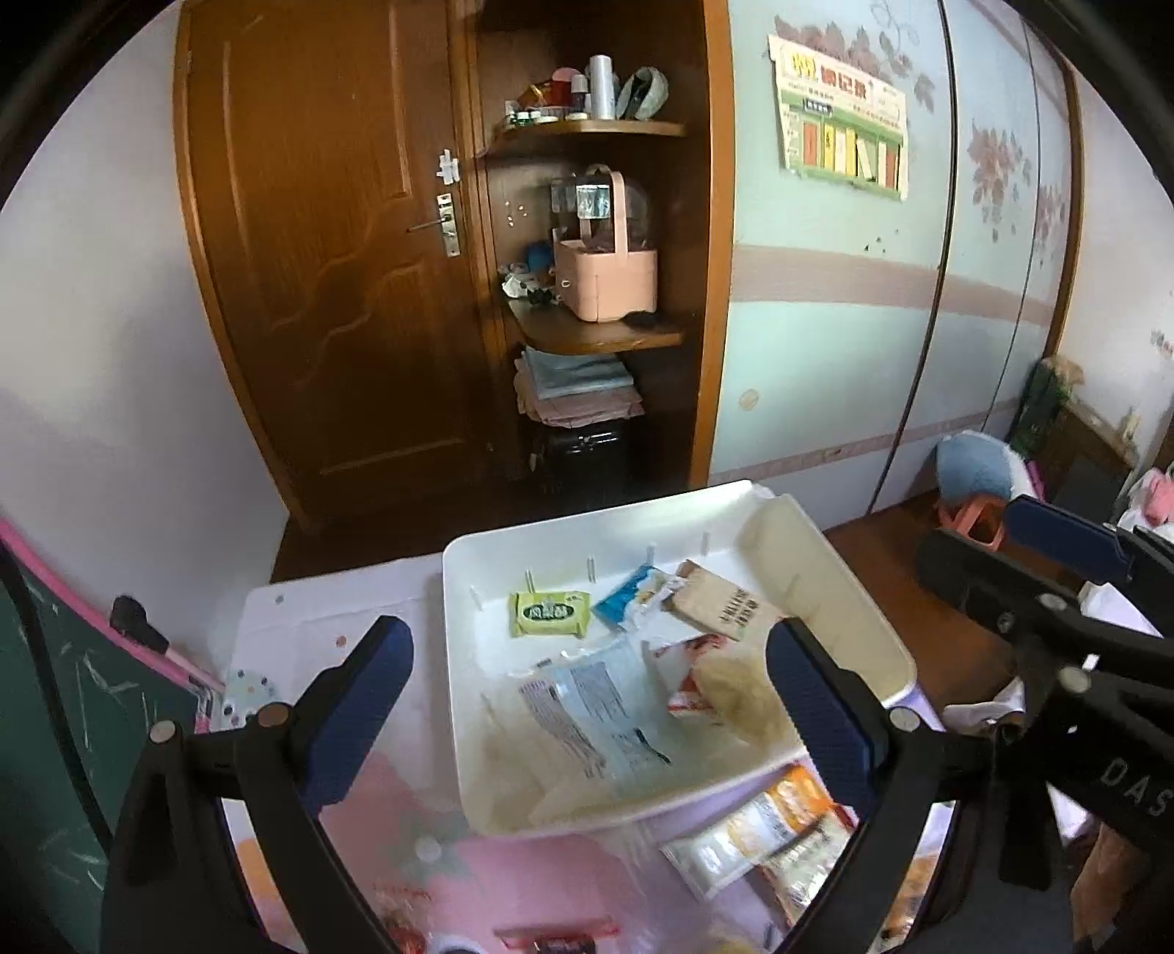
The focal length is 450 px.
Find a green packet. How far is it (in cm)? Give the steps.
Location: (548, 613)
Edge pixels: (509, 612), (592, 615)
Size in the image = sqrt((592 - 509)^2 + (615 - 612)^2) = 83 px
Real size ≈ 7.6 cm
Depth = focal length * real size / size in the image = 450 * 7.6 / 83 = 41.2 cm
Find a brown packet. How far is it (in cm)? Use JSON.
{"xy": [726, 604], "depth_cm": 39.6}
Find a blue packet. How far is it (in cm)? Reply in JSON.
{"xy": [629, 596], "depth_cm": 40.2}
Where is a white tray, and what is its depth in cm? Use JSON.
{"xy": [844, 580], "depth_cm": 32.4}
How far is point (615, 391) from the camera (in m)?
1.153
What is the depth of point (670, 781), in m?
0.257
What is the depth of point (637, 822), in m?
0.266
